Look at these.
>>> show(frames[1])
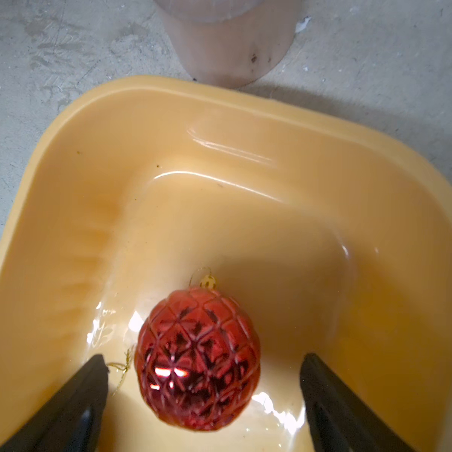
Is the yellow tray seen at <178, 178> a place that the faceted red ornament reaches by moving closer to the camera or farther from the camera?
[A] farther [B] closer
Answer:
A
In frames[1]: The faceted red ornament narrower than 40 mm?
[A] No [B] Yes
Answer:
A
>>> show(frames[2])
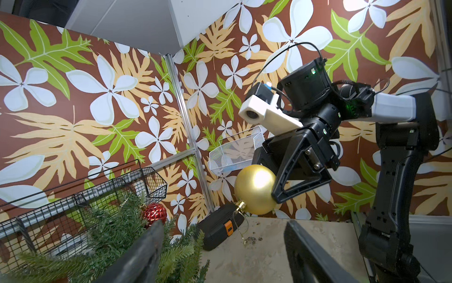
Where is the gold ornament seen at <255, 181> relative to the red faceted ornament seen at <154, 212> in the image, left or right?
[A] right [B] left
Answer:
A
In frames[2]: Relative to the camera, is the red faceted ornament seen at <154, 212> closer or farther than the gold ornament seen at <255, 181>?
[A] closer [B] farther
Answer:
B
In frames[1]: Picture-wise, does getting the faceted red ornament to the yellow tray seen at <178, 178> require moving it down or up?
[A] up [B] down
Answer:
A
